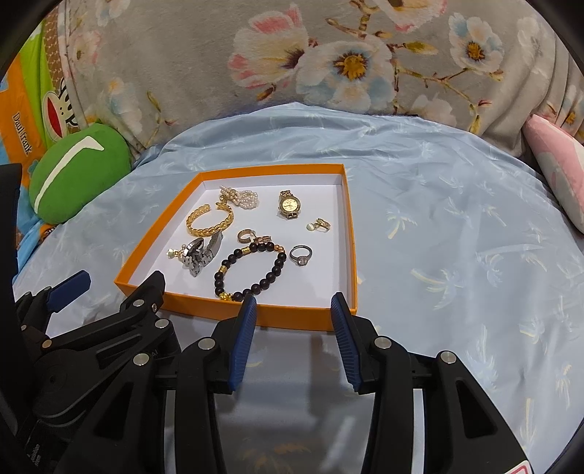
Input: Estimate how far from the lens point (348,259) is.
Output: 18 centimeters
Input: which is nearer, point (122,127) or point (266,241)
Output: point (266,241)
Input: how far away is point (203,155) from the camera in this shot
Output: 42 centimeters
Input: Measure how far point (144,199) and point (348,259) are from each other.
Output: 37 centimeters
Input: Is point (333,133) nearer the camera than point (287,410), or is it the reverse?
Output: point (287,410)
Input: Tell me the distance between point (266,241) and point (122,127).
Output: 62 centimeters
